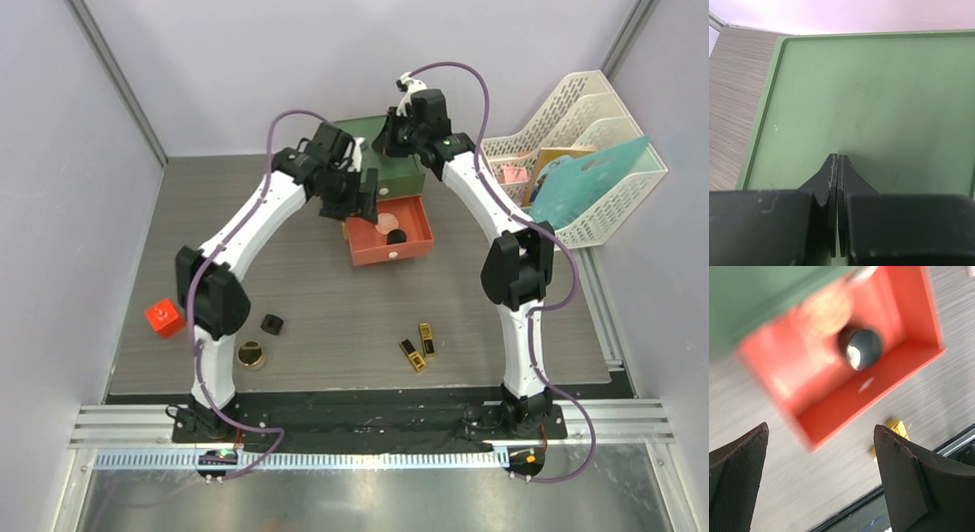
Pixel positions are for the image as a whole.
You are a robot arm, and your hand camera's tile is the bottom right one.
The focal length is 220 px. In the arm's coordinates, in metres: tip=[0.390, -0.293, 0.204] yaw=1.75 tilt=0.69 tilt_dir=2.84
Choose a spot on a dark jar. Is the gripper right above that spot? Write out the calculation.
Dark jar: at (859, 348)
Spot straight below the gripper: (788, 389)
Offset right in the picture ≈ 0.071 m
Offset up in the picture ≈ 0.048 m
Picture right, in the arm's axes = (cos(yaw), sin(yaw)) = (cos(1.75), sin(1.75)) = (-0.178, 0.984)
Picture up, in the arm's axes = (-sin(yaw), cos(yaw)) = (-0.984, -0.178)
Move = offset right · picture right + offset up · picture up = 0.071 · (-0.178, 0.984) + 0.048 · (-0.984, -0.178) = (-0.060, 0.061) m
Target = tip + move = (0.390, -0.293) + (-0.060, 0.061) = (0.330, -0.232) m
Distance to move = √((-0.060)² + 0.061²) = 0.086 m
Lined up (within 0.02 m)? 0.086 ≥ 0.02, so no
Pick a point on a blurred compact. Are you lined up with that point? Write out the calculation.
Blurred compact: at (827, 308)
Spot straight below the gripper: (788, 389)
Offset right in the picture ≈ 0.036 m
Offset up in the picture ≈ 0.087 m
Picture right, in the arm's axes = (cos(yaw), sin(yaw)) = (cos(1.75), sin(1.75)) = (-0.178, 0.984)
Picture up, in the arm's axes = (-sin(yaw), cos(yaw)) = (-0.984, -0.178)
Move = offset right · picture right + offset up · picture up = 0.036 · (-0.178, 0.984) + 0.087 · (-0.984, -0.178) = (-0.092, 0.020) m
Target = tip + move = (0.390, -0.293) + (-0.092, 0.020) = (0.298, -0.273) m
Distance to move = √((-0.092)² + 0.020²) = 0.094 m
Lined up (within 0.02 m)? 0.094 ≥ 0.02, so no
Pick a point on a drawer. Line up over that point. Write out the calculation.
Drawer: at (888, 371)
Spot straight below the gripper: (788, 389)
Offset right in the picture ≈ 0.105 m
Offset up in the picture ≈ 0.023 m
Picture right, in the arm's axes = (cos(yaw), sin(yaw)) = (cos(1.75), sin(1.75)) = (-0.178, 0.984)
Picture up, in the arm's axes = (-sin(yaw), cos(yaw)) = (-0.984, -0.178)
Move = offset right · picture right + offset up · picture up = 0.105 · (-0.178, 0.984) + 0.023 · (-0.984, -0.178) = (-0.041, 0.099) m
Target = tip + move = (0.390, -0.293) + (-0.041, 0.099) = (0.349, -0.194) m
Distance to move = √((-0.041)² + 0.099²) = 0.107 m
Lined up before the move (within 0.02 m)? 0.107 ≥ 0.02, so no
